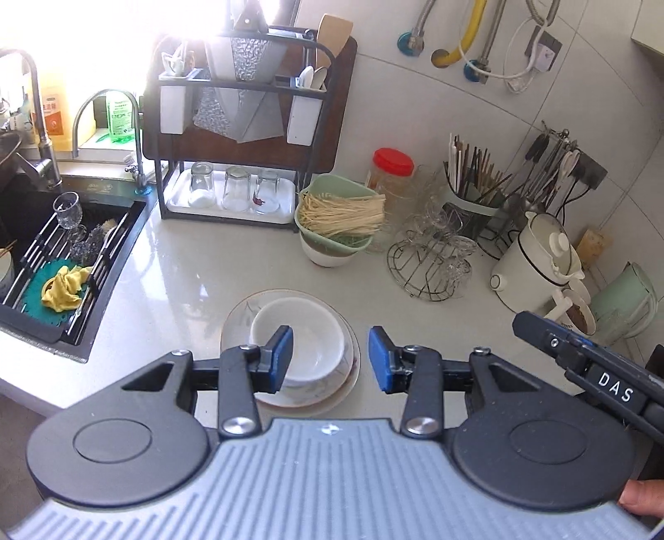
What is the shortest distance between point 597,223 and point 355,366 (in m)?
1.13

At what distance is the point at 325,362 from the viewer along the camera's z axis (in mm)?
387

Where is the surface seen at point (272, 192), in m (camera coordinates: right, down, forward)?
(-0.126, -0.146, 0.651)

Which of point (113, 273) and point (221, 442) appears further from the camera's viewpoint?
point (113, 273)

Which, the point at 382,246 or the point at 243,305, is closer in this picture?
the point at 243,305

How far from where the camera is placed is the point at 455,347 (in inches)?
21.38

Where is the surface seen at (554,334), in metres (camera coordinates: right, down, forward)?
(0.124, 0.041, 0.136)

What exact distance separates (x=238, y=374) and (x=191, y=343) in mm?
396

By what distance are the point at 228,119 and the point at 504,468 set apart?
0.55 m

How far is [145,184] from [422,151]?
65.5 centimetres

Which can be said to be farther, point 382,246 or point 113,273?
point 382,246

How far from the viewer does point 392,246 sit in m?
0.69

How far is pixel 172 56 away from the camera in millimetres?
368

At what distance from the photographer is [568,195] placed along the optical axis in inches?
30.66

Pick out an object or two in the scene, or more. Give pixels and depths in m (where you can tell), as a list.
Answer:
- stacked plates (291, 399): 0.363 m
- table (183, 266): 0.510 m
- green noodle basket (336, 216): 0.523 m
- sink (54, 258)

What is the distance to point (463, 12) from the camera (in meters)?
0.43

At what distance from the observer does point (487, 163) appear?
62.4 cm

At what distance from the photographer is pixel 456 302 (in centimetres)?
62.8
